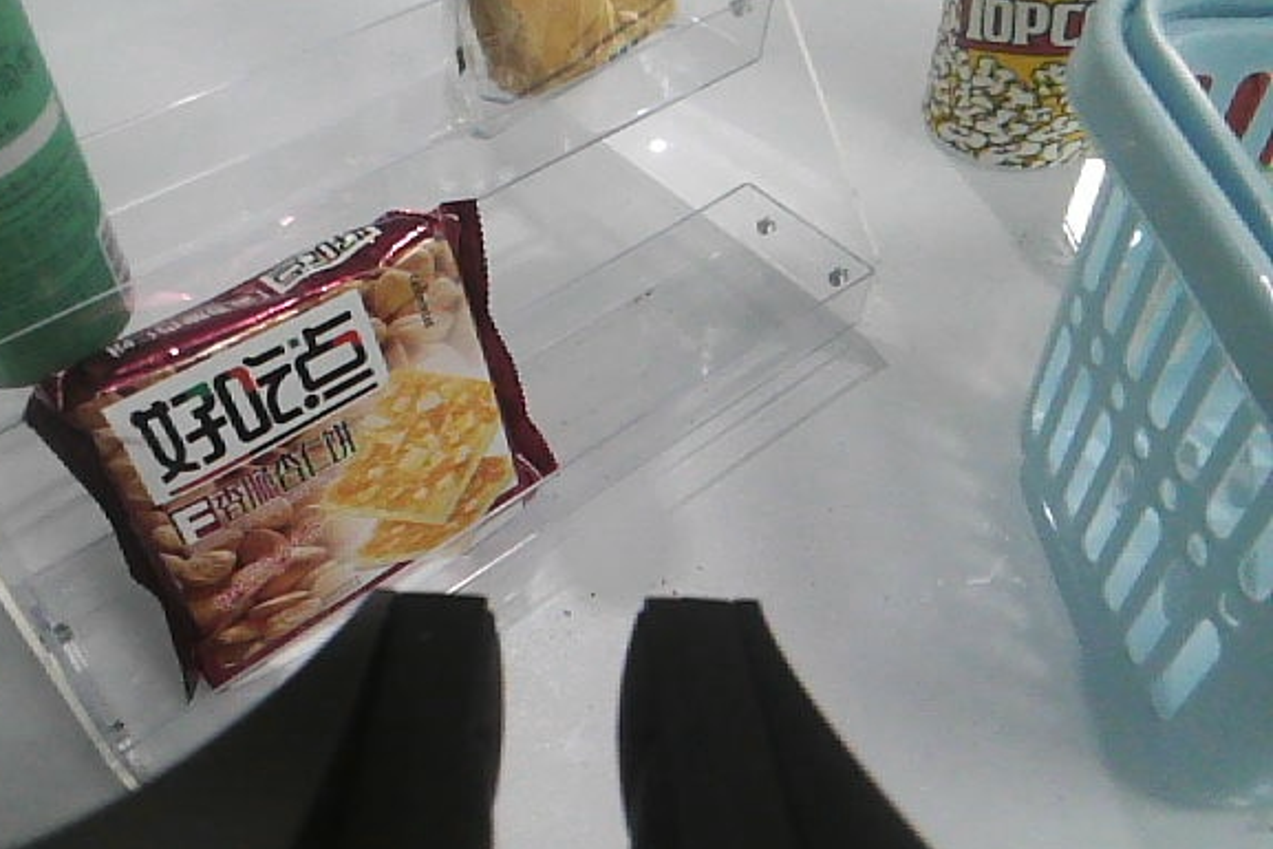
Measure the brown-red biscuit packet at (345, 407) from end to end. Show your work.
Physical size ≈ 13.3 cm
Edge pixels: (119, 540), (493, 322)
Size in pixels = √((493 − 119)² + (540 − 322)²) = 433 px
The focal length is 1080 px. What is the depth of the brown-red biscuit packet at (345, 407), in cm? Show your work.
Depth = focal length × physical size ÷ size in pixels = 1080 × 13.3 ÷ 433 = 33.2 cm
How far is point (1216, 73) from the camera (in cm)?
34.1
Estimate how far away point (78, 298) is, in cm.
31.7
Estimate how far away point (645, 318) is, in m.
0.485
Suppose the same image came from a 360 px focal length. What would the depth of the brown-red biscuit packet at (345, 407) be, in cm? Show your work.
Depth = focal length × physical size ÷ size in pixels = 360 × 13.3 ÷ 433 = 11.1 cm
